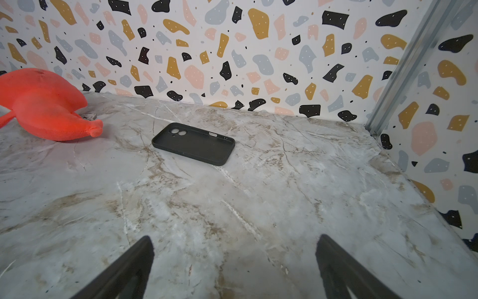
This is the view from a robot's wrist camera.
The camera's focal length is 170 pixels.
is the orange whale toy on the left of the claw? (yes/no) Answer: yes
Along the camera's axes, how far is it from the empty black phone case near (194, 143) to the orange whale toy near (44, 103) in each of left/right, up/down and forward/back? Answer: left: 0.250 m, up: 0.065 m, back: 0.039 m
